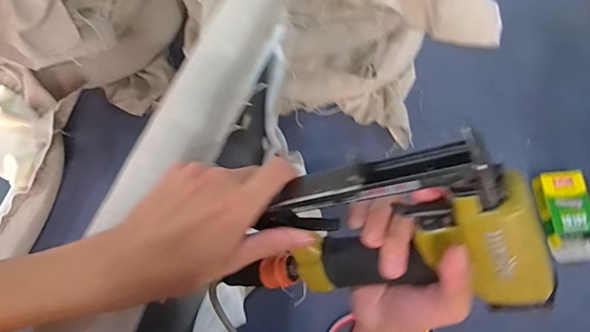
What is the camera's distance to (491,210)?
0.239 metres

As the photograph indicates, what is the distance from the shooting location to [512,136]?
2.827 feet

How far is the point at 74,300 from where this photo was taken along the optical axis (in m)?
0.253

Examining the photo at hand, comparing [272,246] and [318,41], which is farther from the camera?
[318,41]

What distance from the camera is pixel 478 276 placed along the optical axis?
0.266 m

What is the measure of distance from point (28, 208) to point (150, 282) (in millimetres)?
620

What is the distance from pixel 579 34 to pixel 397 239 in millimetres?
867

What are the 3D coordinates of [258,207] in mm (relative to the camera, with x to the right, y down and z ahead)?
(-24, 28, 277)

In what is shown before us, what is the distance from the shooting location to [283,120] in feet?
2.868

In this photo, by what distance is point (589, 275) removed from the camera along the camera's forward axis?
0.729m

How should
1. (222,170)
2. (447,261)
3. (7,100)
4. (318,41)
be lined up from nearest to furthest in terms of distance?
(447,261), (222,170), (318,41), (7,100)

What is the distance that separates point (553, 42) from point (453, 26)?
0.449 meters

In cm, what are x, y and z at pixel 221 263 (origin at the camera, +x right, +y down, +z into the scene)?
(-5.0, 6.6, 27.9)

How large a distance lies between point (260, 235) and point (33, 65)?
660mm

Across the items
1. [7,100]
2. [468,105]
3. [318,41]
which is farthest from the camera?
[468,105]

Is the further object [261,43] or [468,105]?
[468,105]

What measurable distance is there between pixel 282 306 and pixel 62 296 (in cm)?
51.6

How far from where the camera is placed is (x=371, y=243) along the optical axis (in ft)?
0.921

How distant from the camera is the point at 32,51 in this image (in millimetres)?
687

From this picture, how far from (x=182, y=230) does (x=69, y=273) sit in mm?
75

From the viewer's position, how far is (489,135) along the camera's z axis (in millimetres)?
881

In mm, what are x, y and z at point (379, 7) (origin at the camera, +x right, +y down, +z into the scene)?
(110, -205, 569)

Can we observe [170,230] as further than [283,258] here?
No
